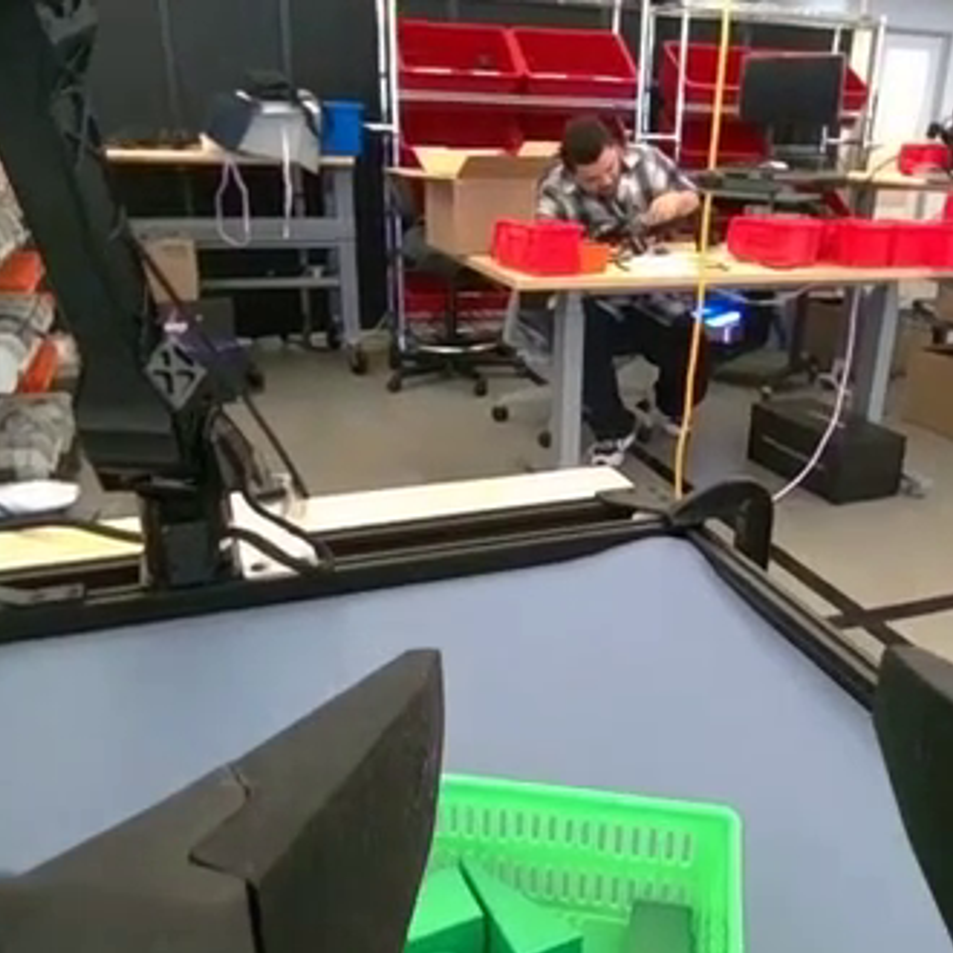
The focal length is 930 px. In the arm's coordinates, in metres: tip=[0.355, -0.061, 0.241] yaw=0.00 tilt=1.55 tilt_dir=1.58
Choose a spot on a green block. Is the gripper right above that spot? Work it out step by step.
Green block: at (538, 942)
Going straight down, the gripper lands: below the image
Offset right in the image ≈ -0.020 m
Offset up in the image ≈ 0.162 m
Image right, in the arm's axes = (cos(yaw), sin(yaw)) = (cos(0.00), sin(0.00)) = (1.000, 0.000)
Image up, in the arm's axes = (-sin(yaw), cos(yaw)) = (0.000, 1.000)
Move = offset right × image right + offset up × image up = -0.020 × (1.000, 0.000) + 0.162 × (0.000, 1.000) = (-0.020, 0.162) m
Goal = tip + move = (0.355, -0.061) + (-0.020, 0.162) = (0.335, 0.101) m
Distance to move = √((-0.020)² + 0.162²) = 0.163 m
Lined up (within 0.02 m)? 0.163 ≥ 0.02, so no
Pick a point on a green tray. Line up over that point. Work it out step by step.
Green tray: at (596, 850)
Going straight down, the gripper lands: below the image
Offset right in the image ≈ 0.001 m
Offset up in the image ≈ 0.210 m
Image right, in the arm's axes = (cos(yaw), sin(yaw)) = (cos(0.00), sin(0.00)) = (1.000, 0.000)
Image up, in the arm's axes = (-sin(yaw), cos(yaw)) = (0.000, 1.000)
Move = offset right × image right + offset up × image up = 0.001 × (1.000, 0.000) + 0.210 × (0.000, 1.000) = (0.001, 0.210) m
Goal = tip + move = (0.355, -0.061) + (0.001, 0.210) = (0.356, 0.149) m
Distance to move = √(0.001² + 0.210²) = 0.210 m
Lined up before the move (within 0.02 m)? 0.210 ≥ 0.02, so no
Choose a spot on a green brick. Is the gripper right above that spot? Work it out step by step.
Green brick: at (446, 914)
Going straight down, the gripper lands: below the image
Offset right in the image ≈ -0.056 m
Offset up in the image ≈ 0.175 m
Image right, in the arm's axes = (cos(yaw), sin(yaw)) = (cos(0.00), sin(0.00)) = (1.000, 0.000)
Image up, in the arm's axes = (-sin(yaw), cos(yaw)) = (0.000, 1.000)
Move = offset right × image right + offset up × image up = -0.056 × (1.000, 0.000) + 0.175 × (0.000, 1.000) = (-0.056, 0.175) m
Goal = tip + move = (0.355, -0.061) + (-0.056, 0.175) = (0.299, 0.114) m
Distance to move = √((-0.056)² + 0.175²) = 0.184 m
Lined up (within 0.02 m)? 0.184 ≥ 0.02, so no
